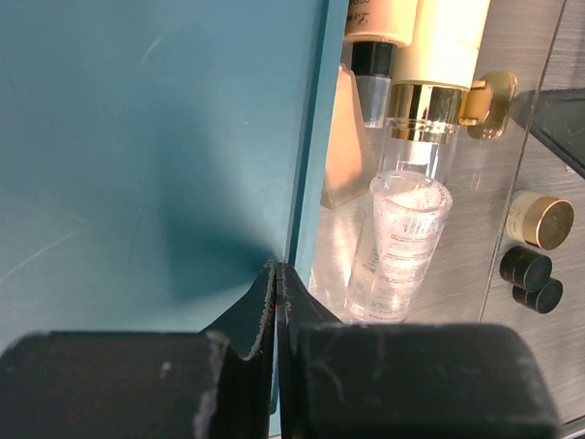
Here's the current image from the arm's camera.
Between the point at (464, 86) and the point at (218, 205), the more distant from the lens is the point at (464, 86).
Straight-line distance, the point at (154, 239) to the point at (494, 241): 41.0 cm.
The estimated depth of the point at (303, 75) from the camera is 13.3 cm.
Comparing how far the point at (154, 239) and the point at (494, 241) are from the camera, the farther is the point at (494, 241).
